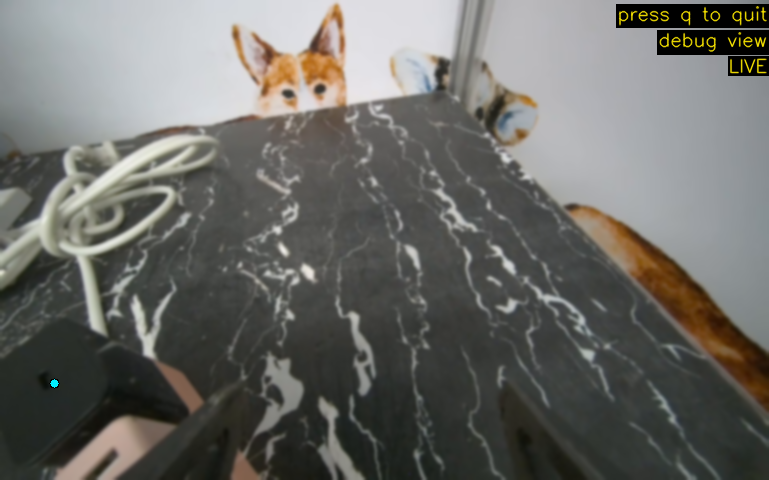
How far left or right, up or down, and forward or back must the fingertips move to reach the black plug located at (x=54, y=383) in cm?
11.0 cm to the left, 0.6 cm up, 0.1 cm back.
